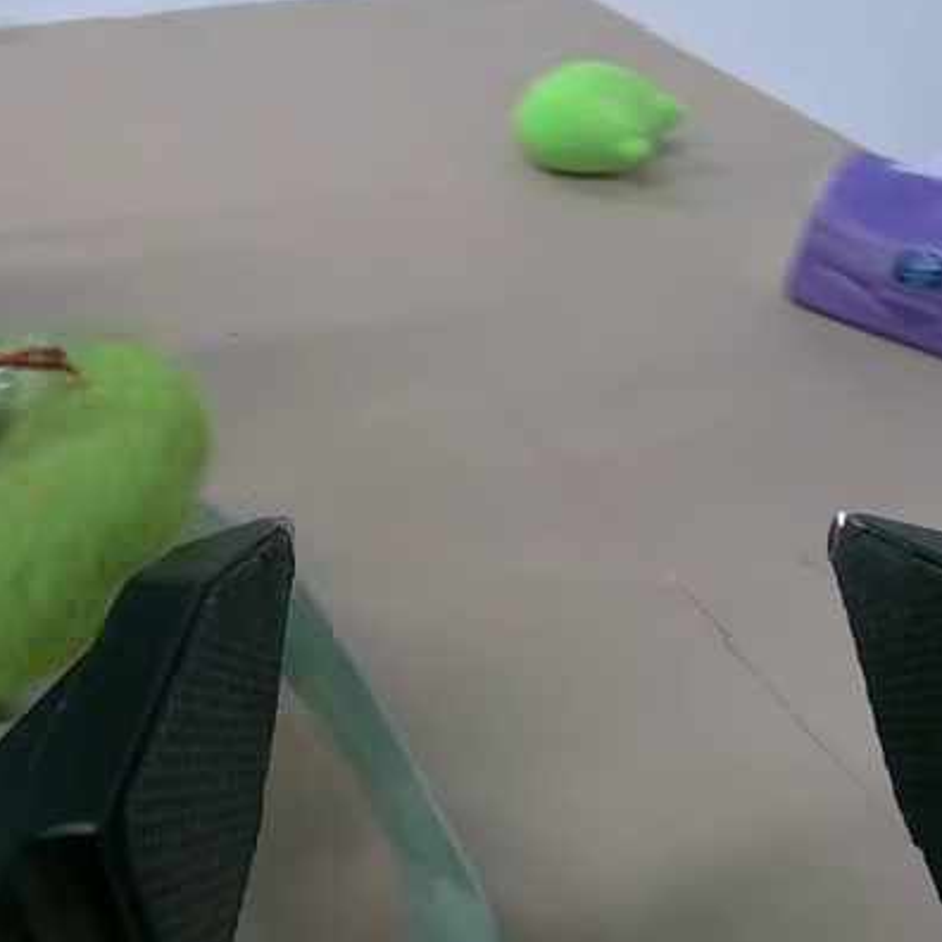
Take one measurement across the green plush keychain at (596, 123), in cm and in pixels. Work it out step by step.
Actual span ≈ 8.0 cm
Endpoints: (541, 77), (643, 162)
Span in the image = √((643 − 541)² + (162 − 77)²) = 133 px
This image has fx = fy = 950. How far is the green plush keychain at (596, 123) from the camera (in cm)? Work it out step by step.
Depth = focal length × actual span / span in the image = 950 × 8.0 / 133 = 57.1 cm
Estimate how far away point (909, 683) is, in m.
0.088
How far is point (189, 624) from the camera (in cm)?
7.3
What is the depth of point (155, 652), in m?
0.070
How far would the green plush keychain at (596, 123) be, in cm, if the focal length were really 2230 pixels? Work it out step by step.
Depth = focal length × actual span / span in the image = 2230 × 8.0 / 133 = 134.1 cm
